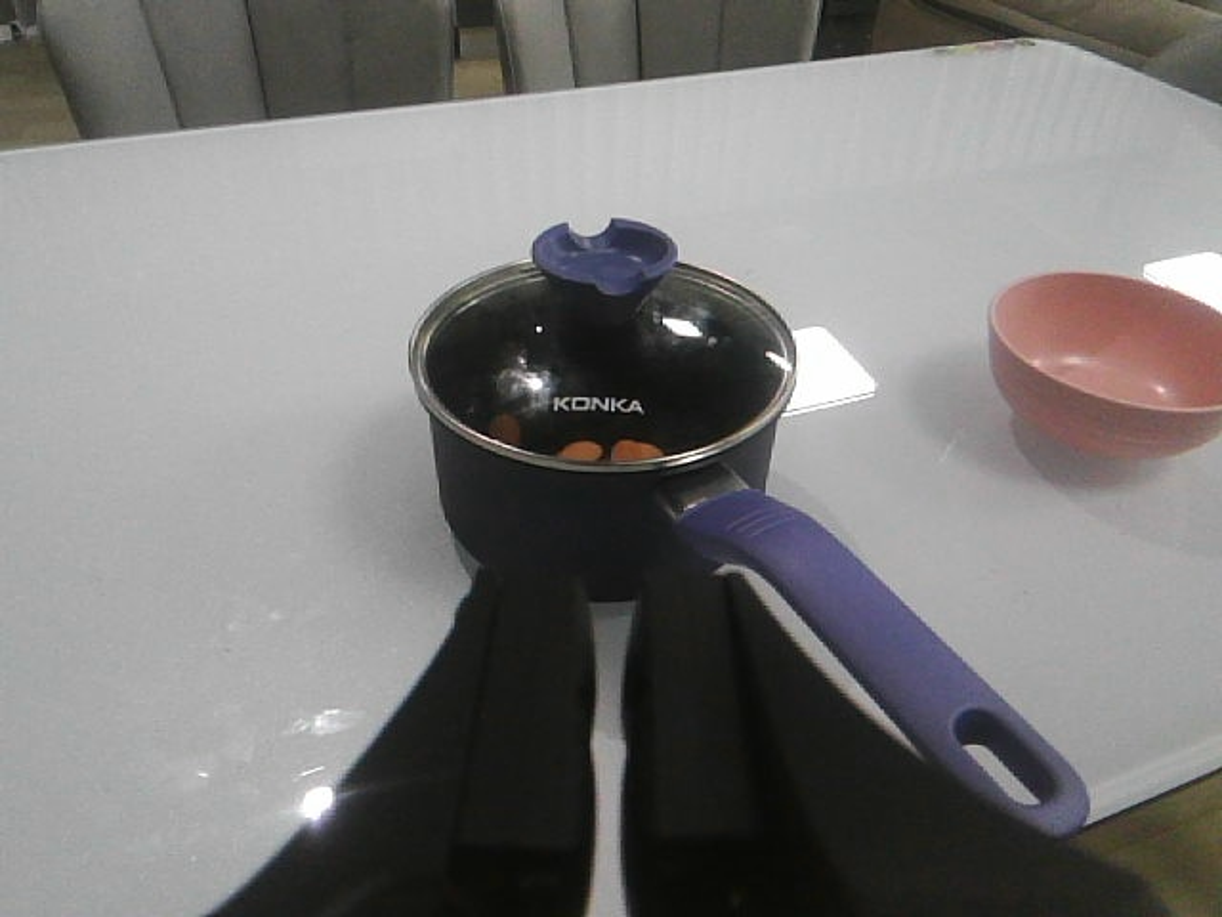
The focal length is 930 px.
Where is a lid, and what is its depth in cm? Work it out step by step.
Location: (634, 325)
Endpoints: (411, 356), (790, 336)
Size in pixels = sqrt((790 - 411)^2 + (356 - 336)^2) = 380 px
Physical size ≈ 17.1 cm
Distance from the camera = focal length * physical size / size in pixels = 930 * 17.1 / 380 = 41.9 cm
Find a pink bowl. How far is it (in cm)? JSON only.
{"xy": [1110, 362], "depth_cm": 54.0}
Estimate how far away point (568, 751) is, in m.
0.083
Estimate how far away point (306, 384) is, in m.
0.547
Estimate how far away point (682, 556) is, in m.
0.398
